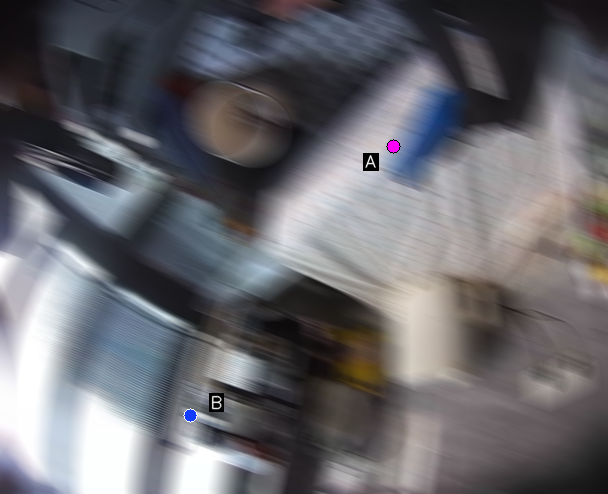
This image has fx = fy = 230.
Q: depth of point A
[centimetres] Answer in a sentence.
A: The distance from the camera to point A is 31.5 cm.
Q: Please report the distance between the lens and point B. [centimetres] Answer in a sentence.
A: Point B has a depth from the camera of 63.3 cm.
